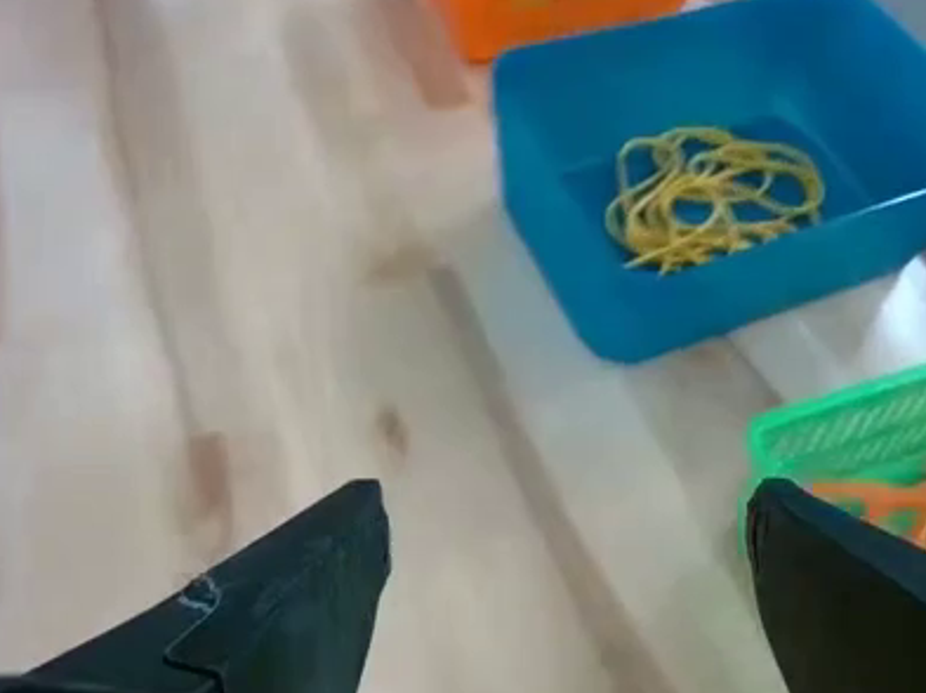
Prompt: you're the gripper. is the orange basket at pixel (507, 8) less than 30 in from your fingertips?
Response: Yes.

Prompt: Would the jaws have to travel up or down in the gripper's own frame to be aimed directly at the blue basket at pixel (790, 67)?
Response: Up.

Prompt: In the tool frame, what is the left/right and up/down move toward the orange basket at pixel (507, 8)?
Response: 0.4 in to the left, then 3.8 in up.

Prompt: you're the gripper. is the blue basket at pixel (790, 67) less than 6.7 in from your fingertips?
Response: No.

